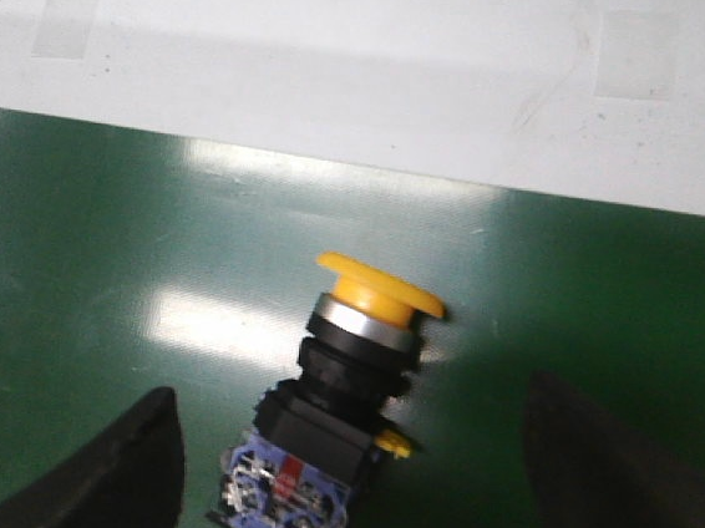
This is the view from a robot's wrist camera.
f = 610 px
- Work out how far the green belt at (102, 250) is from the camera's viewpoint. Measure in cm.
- Looks like 20.8 centimetres.
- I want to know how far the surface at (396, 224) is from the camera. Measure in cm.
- It's roughly 19.2 centimetres from the lens.
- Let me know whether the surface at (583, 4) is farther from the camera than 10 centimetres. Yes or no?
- Yes.
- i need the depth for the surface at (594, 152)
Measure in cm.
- Estimated at 25.2 centimetres.
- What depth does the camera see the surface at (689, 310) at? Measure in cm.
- Approximately 17.2 centimetres.
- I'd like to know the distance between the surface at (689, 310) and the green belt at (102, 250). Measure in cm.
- roughly 18.2 centimetres
